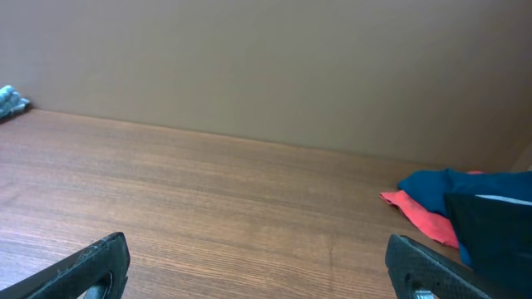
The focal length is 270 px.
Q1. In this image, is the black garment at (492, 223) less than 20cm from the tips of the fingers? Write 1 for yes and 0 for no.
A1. 0

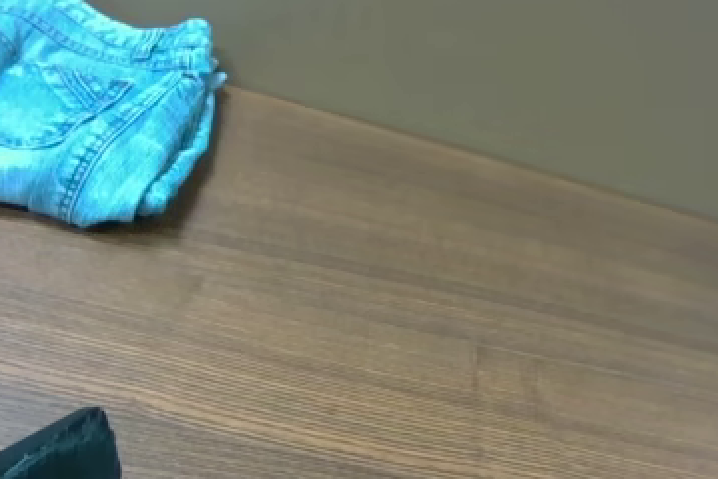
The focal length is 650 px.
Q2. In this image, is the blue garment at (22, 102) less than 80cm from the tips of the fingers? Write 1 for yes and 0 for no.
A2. 1

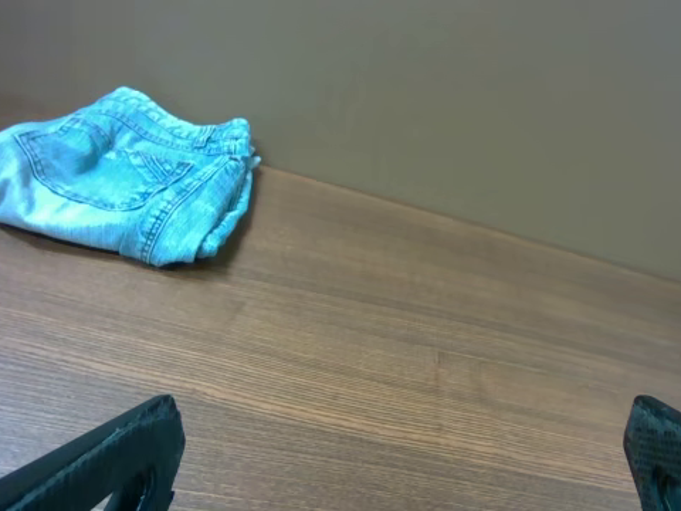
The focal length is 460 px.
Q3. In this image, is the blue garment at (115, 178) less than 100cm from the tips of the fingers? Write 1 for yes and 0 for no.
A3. 1

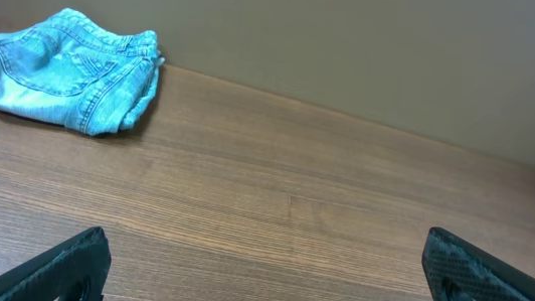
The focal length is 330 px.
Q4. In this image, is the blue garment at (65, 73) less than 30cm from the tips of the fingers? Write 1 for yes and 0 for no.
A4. 0

